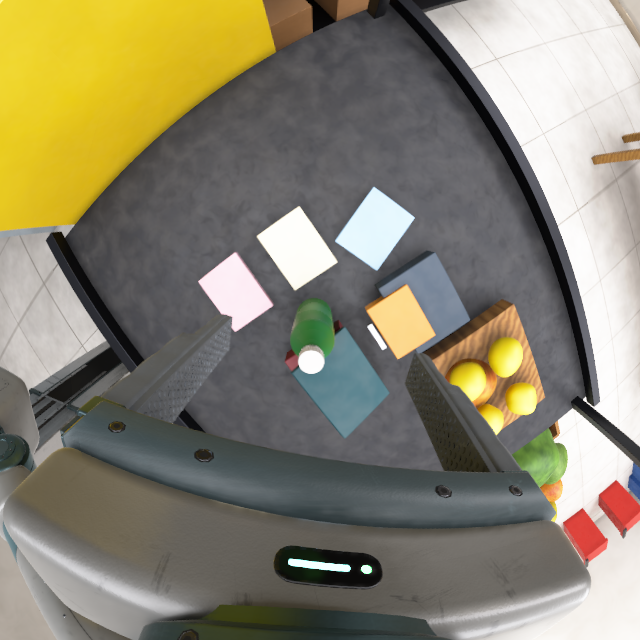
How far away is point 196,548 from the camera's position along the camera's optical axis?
4.2cm

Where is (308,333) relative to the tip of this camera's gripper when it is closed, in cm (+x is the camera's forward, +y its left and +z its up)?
(25.3, 1.7, 0.1)

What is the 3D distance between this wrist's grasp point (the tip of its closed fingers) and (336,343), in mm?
368

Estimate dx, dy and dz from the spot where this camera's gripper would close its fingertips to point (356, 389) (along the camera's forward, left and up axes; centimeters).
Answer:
(38.1, -6.8, -11.0)

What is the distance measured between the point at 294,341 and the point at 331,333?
57 millimetres

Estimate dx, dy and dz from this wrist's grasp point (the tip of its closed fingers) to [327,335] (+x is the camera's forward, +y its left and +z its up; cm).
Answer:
(26.6, -1.0, -0.2)

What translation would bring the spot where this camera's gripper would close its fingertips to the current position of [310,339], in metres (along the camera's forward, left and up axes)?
(0.243, 0.014, -0.007)

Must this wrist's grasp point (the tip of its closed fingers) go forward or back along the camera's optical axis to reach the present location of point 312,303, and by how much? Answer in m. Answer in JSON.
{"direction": "forward", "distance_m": 0.379}

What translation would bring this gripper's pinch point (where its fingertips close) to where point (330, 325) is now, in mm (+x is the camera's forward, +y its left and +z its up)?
(296, -16, 12)

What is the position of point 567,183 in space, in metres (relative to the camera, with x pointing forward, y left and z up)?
(1.356, -1.445, 0.797)

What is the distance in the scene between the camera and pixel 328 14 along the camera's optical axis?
69.8 centimetres

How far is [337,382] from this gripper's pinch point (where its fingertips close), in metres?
0.378

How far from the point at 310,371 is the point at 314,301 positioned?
0.686 ft

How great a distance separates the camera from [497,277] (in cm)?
62.3

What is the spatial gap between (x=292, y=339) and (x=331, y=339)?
59 millimetres

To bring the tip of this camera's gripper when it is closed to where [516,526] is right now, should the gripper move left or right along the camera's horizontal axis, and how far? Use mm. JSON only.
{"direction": "right", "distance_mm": 46}

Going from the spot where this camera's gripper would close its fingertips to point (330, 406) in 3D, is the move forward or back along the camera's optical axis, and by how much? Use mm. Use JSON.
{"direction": "forward", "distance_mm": 358}

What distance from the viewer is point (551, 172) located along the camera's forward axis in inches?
52.97

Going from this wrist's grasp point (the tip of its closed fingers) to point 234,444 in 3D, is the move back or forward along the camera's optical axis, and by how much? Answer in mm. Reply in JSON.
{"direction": "back", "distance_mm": 135}

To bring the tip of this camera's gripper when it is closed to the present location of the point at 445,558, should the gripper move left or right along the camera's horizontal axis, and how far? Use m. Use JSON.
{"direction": "right", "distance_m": 0.024}
